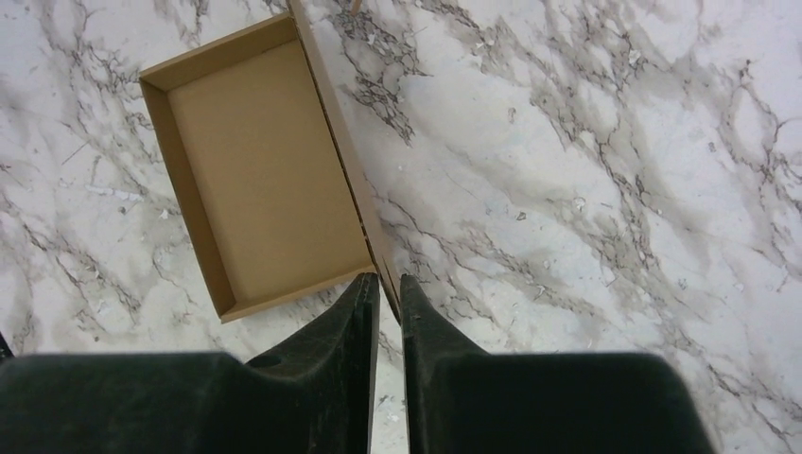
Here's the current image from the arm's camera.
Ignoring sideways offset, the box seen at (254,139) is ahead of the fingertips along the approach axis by 18 centimeters.
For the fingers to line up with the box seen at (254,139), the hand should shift 11 centimeters left.
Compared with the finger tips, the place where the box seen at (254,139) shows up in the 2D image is higher.
